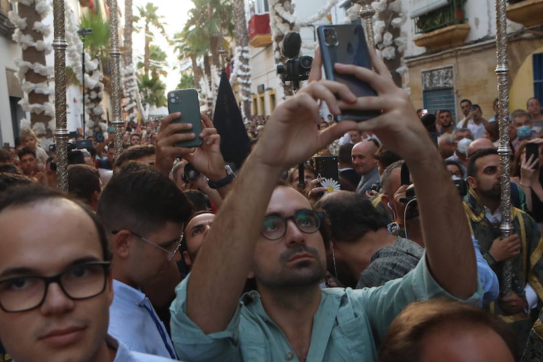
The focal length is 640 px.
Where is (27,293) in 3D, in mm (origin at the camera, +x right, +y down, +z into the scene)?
(-535, 246, 1381)

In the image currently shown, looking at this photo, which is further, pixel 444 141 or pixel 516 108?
pixel 516 108

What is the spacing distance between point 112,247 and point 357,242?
4.43 feet

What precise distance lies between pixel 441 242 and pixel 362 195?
1.82 m

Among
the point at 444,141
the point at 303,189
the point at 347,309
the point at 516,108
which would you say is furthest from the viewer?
the point at 516,108

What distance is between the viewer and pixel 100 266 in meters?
1.45

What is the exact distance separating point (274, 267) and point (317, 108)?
2.05 ft

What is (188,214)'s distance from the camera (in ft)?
9.10

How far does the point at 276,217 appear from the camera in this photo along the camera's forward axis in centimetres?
199

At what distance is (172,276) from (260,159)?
131 cm

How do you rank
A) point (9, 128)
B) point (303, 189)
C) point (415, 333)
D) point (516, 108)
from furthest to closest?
point (9, 128) → point (516, 108) → point (303, 189) → point (415, 333)

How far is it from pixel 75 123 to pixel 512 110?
22.1 metres

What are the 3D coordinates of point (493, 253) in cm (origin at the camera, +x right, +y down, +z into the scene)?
(124, 40, 359)

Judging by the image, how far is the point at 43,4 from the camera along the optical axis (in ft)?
32.3

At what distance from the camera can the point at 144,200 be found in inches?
102

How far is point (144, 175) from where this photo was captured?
2.64 meters

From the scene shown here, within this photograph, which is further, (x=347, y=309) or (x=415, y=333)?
(x=347, y=309)

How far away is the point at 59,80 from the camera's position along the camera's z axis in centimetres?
399

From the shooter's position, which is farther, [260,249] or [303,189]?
[303,189]

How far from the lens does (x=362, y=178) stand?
6.30 m

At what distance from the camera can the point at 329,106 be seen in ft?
4.71

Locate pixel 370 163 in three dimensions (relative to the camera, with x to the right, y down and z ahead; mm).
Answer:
(942, -164, 6132)

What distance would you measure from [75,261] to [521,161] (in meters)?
4.57
